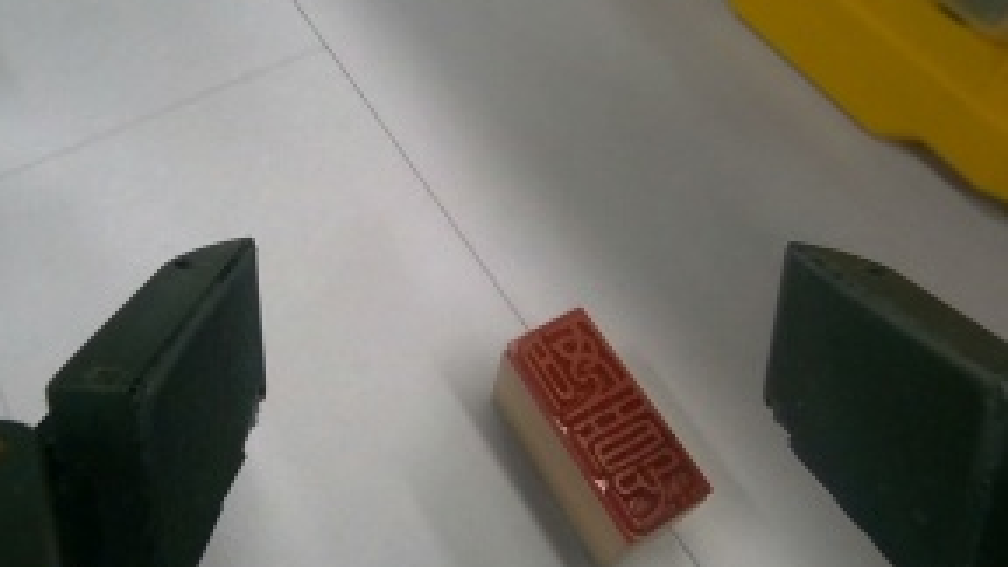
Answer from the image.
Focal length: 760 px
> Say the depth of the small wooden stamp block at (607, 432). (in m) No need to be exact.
Roughly 0.12 m
